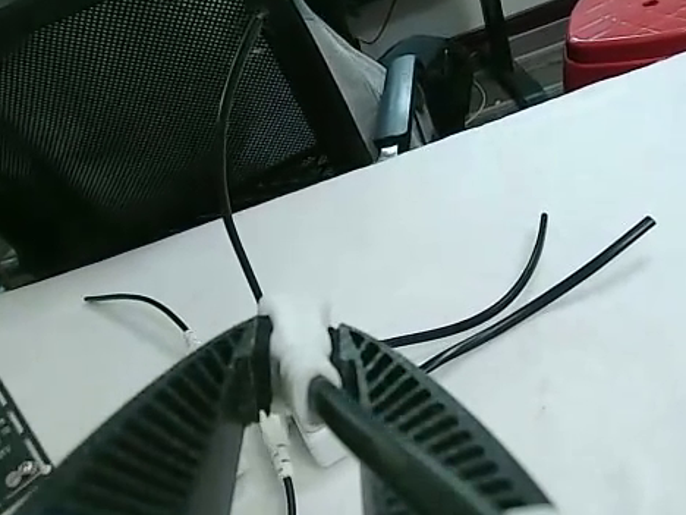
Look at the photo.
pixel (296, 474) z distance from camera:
29 cm
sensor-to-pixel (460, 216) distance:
38 cm
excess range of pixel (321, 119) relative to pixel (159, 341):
21 cm
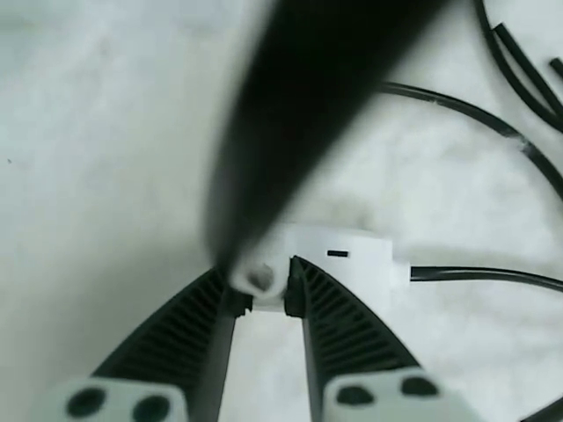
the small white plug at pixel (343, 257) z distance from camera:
14 cm
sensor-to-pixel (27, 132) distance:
16 cm
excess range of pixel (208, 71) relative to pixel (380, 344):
6 cm
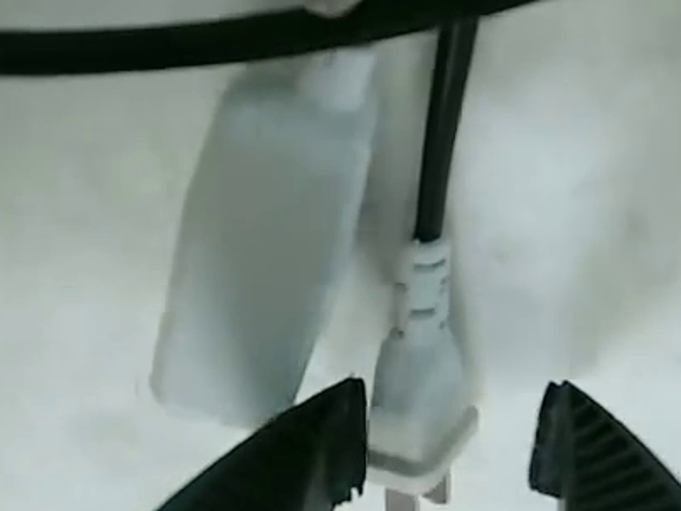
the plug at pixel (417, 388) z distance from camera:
13 cm
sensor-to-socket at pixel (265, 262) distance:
11 cm
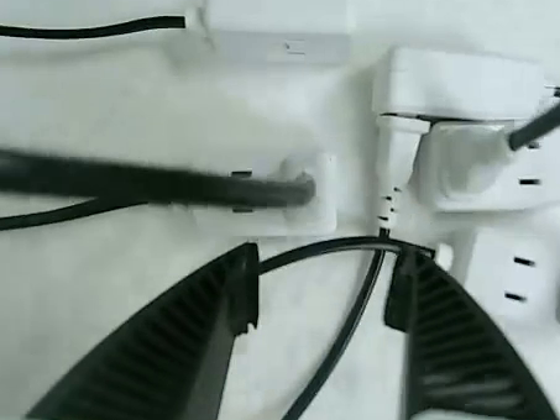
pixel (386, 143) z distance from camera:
18 cm
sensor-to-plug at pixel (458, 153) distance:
17 cm
